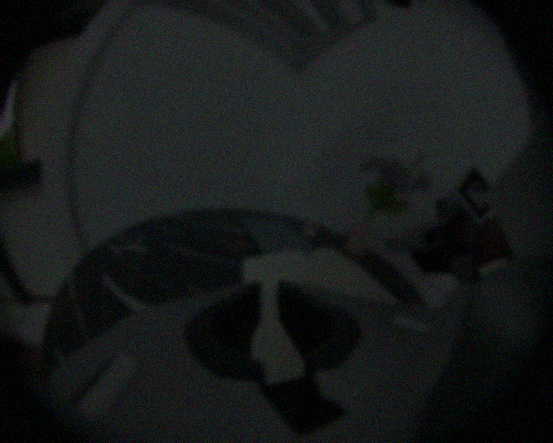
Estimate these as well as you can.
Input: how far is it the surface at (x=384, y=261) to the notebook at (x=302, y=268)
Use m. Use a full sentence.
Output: Measured in 3D, the distance from the surface at (x=384, y=261) to the notebook at (x=302, y=268) is 0.317 metres.
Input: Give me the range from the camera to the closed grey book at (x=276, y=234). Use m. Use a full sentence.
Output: From the viewpoint of this photo, the closed grey book at (x=276, y=234) is 0.371 metres away.
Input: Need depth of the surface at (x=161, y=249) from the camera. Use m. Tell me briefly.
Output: The depth at the surface at (x=161, y=249) is 0.217 metres.
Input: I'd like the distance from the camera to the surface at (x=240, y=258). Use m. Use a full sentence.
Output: Looking through the camera, the surface at (x=240, y=258) is about 0.259 metres away.
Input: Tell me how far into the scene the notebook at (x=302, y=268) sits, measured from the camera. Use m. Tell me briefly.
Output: The notebook at (x=302, y=268) is at a depth of 0.238 metres.
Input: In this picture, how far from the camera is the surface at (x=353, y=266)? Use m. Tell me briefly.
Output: The surface at (x=353, y=266) is at a depth of 0.286 metres.
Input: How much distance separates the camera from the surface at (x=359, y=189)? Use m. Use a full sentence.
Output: The range from the camera to the surface at (x=359, y=189) is 0.468 metres.
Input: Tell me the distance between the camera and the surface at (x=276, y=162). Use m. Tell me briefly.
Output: The surface at (x=276, y=162) sits 0.704 metres from the camera.
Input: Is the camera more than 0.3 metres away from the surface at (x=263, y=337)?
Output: no
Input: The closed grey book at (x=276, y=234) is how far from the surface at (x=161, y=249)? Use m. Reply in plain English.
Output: Straight-line distance, the surface at (x=161, y=249) to the closed grey book at (x=276, y=234): 0.288 metres.
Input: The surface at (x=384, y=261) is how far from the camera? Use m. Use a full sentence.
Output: The picture puts the surface at (x=384, y=261) at a depth of 0.337 metres.
